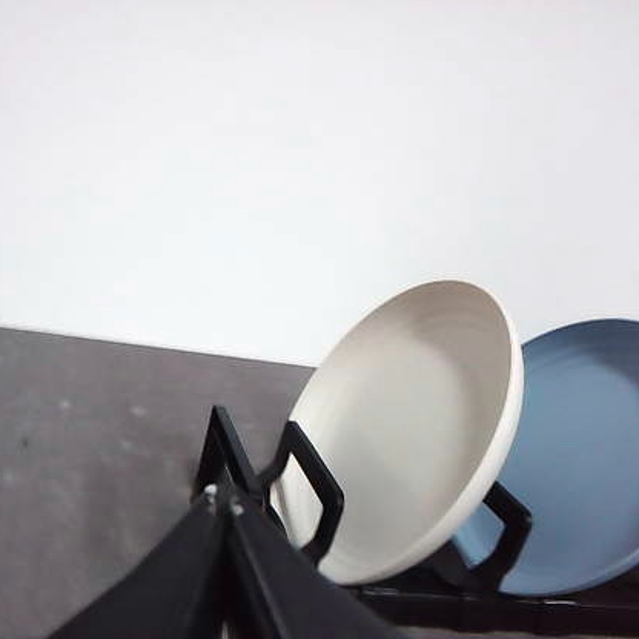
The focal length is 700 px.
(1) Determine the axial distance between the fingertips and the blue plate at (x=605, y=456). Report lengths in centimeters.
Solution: about 29 cm
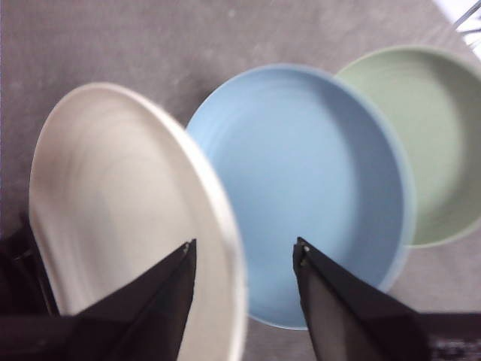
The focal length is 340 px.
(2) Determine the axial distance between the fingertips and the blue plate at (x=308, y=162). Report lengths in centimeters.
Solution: about 16 cm
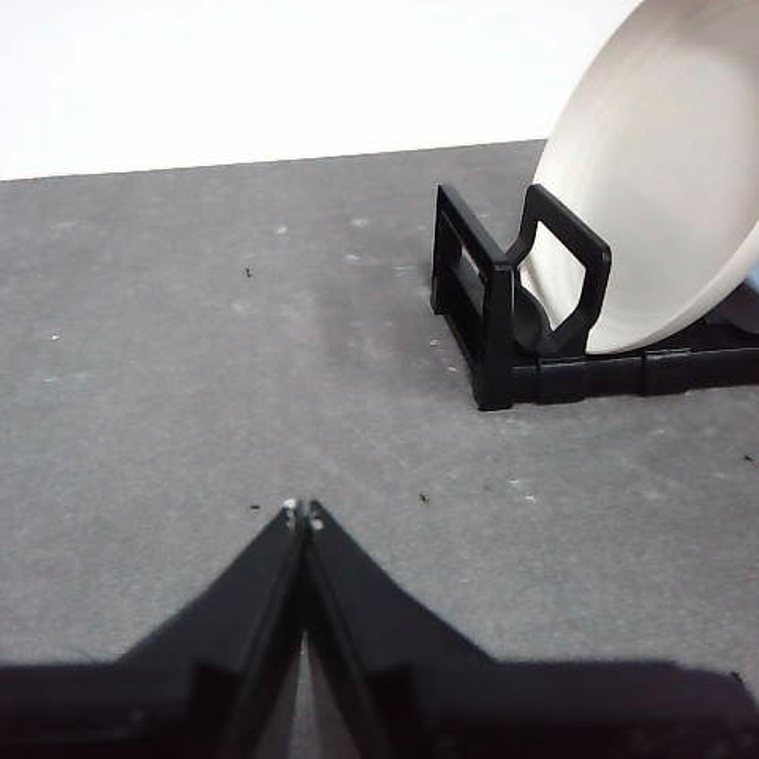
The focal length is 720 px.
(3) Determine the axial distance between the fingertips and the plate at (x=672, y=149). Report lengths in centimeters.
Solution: about 29 cm
